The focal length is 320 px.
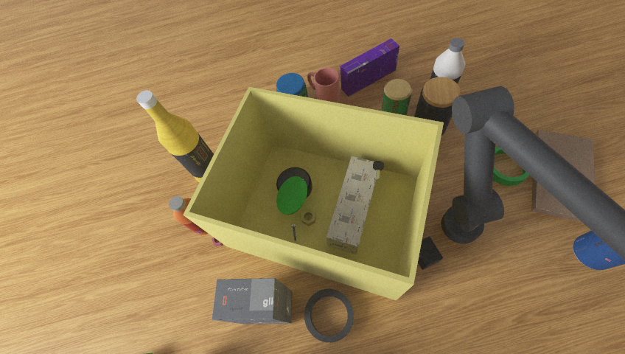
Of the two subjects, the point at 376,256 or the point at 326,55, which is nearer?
the point at 376,256

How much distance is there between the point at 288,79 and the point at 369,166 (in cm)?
32.2

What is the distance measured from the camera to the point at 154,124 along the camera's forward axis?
3.145ft

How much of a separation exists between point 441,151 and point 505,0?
2.017 feet

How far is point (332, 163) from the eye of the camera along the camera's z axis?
0.828m

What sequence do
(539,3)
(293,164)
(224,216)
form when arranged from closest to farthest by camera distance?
1. (224,216)
2. (293,164)
3. (539,3)

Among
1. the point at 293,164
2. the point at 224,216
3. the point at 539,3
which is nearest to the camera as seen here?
the point at 224,216

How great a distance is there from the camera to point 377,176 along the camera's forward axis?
0.710 meters

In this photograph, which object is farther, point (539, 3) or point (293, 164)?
point (539, 3)

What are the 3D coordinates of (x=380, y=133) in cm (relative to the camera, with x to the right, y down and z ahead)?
(14.3, -9.0, 67.2)

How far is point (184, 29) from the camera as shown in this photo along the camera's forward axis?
3.736 feet

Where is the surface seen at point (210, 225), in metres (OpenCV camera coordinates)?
(-0.182, 0.086, 0.573)

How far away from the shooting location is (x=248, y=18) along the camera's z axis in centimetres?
112.8

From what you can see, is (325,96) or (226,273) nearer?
(226,273)

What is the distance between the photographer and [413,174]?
0.776 metres

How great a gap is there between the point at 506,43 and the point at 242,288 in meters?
0.987

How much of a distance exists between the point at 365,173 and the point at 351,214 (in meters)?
0.102

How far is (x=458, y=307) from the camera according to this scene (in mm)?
650

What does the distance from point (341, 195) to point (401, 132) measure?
183 mm

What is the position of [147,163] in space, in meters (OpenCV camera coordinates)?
(-0.460, -0.038, 0.898)

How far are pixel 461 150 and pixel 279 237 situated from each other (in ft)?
1.639

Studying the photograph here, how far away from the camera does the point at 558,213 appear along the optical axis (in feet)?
2.274

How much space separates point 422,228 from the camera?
509 mm
